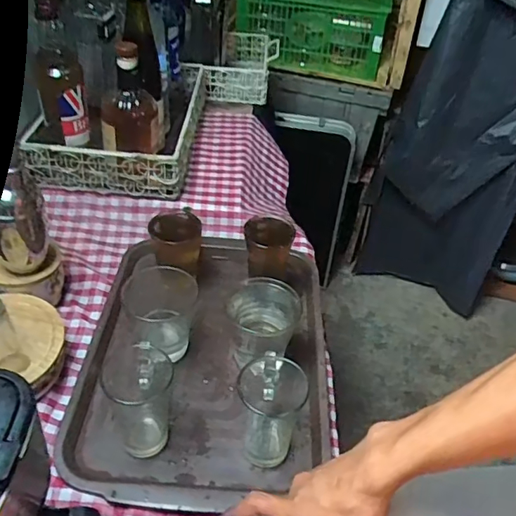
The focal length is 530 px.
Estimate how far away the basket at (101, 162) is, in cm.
100.8
